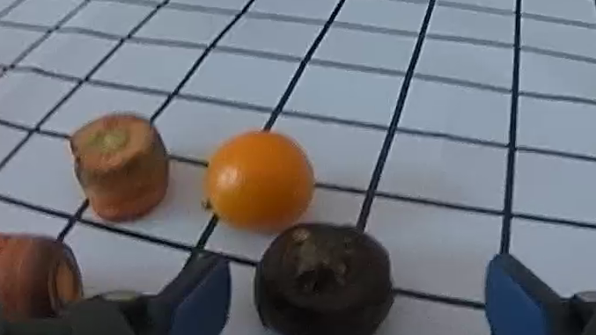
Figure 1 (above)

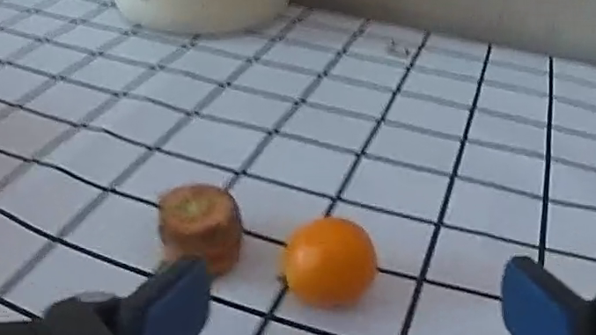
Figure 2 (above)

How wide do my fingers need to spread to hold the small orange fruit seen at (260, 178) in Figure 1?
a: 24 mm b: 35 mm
b: 35 mm

